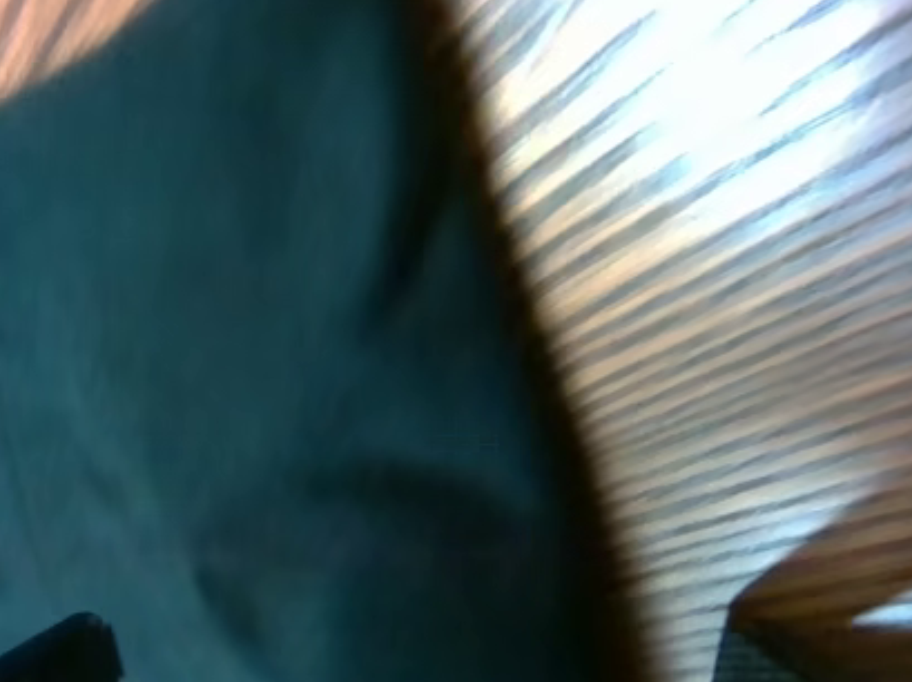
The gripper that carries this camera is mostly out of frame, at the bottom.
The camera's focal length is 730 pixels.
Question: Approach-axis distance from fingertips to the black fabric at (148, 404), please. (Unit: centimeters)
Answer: about 4.6 centimeters

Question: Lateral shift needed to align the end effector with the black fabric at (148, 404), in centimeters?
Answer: left by 4.9 centimeters

